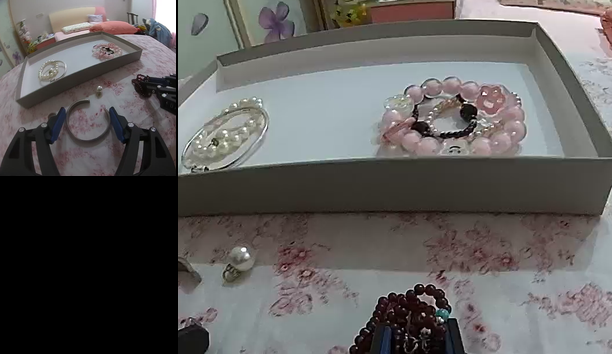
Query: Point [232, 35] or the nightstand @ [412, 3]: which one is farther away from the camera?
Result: My answer is the nightstand @ [412, 3].
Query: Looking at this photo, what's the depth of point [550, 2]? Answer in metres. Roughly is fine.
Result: Around 1.43 meters.
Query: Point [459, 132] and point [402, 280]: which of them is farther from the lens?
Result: That would be point [459, 132].
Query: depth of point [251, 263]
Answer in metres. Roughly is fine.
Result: Point [251, 263] sits about 0.16 meters away.
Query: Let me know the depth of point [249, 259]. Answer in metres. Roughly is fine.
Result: That's 0.16 meters.
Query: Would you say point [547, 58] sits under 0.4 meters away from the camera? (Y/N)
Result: Y
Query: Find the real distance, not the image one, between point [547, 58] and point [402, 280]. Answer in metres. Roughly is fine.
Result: ~0.21 meters
